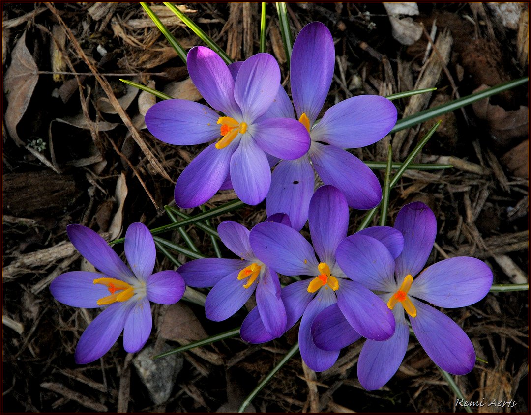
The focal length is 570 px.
<question>Which one's longer overall, the purple crocus flower near 326,133 or the crocus petal near 312,69?
A: the purple crocus flower
B: the crocus petal</question>
<answer>A</answer>
<question>Which one's longer overall, the dry stick near 113,101 or the dry brown leaf near 18,86?
A: the dry brown leaf
B: the dry stick</question>
<answer>B</answer>
<question>Estimate the dry stick near 113,101's real width, not how big it looks in the image.</question>
<answer>0.002 metres.</answer>
